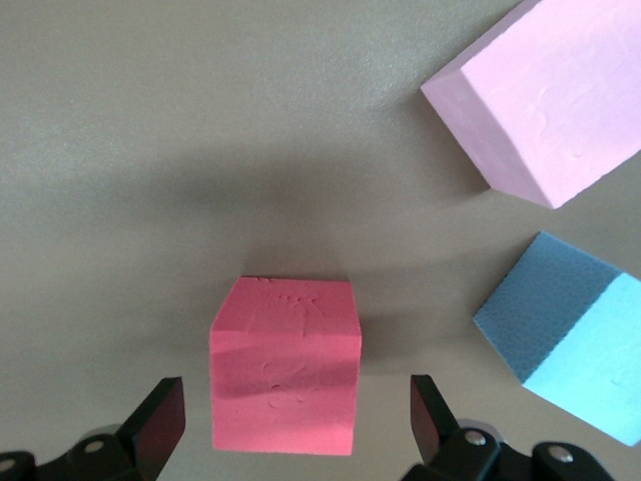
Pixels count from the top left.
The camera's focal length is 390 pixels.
> To push the light blue block at (562, 320) away from the pink block at (283, 336), should I put my hand on the left or right side of the light blue block at (562, 320), as seen from the camera?
left
> Pulling a string tight with the light blue block at (562, 320) as the anchor and the pink block at (283, 336) as the far end, which way does it stretch in the image, left or right?
left
